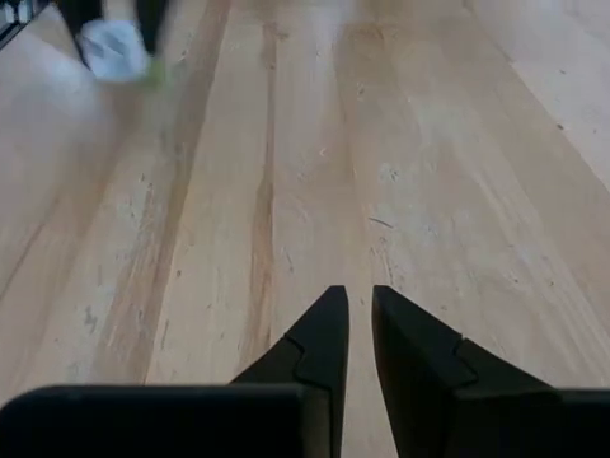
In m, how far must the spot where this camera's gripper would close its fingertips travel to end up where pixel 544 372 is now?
0.101

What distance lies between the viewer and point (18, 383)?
15.9 centimetres

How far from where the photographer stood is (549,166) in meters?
0.241

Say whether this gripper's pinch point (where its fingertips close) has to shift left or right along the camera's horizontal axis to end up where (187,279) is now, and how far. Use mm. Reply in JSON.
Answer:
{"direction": "left", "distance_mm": 68}

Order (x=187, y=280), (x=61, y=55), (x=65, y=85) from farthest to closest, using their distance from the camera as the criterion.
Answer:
(x=61, y=55), (x=65, y=85), (x=187, y=280)

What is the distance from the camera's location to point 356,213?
218 mm

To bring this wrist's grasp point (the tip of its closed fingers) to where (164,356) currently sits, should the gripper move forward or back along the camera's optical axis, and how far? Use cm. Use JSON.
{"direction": "forward", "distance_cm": 5.7}

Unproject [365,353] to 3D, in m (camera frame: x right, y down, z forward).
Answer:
(0.024, 0.050, 0.165)

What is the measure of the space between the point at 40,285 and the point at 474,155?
243mm

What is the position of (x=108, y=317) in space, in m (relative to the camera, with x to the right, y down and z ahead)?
(-0.084, 0.038, 0.178)

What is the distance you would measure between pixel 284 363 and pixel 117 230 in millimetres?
175

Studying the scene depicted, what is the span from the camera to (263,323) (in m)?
0.175

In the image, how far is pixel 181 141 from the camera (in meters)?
0.263

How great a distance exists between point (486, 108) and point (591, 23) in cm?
20.4

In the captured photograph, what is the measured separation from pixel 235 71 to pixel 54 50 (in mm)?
165

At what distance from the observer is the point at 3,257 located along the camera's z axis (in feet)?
0.662

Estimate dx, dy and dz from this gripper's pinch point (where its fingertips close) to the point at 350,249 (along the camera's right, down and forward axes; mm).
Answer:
(8, -9, 92)

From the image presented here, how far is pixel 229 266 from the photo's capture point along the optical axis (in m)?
0.196

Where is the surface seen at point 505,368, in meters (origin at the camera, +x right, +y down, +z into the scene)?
(0.031, 0.021, 0.062)

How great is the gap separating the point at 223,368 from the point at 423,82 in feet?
0.832

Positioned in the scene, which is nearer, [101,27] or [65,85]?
[101,27]

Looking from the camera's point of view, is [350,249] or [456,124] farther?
[456,124]

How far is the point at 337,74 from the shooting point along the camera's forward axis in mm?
319

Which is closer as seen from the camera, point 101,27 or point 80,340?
point 80,340

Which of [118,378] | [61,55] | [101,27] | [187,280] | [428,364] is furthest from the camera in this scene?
[61,55]

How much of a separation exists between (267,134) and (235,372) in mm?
158

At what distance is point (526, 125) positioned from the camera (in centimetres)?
27.0
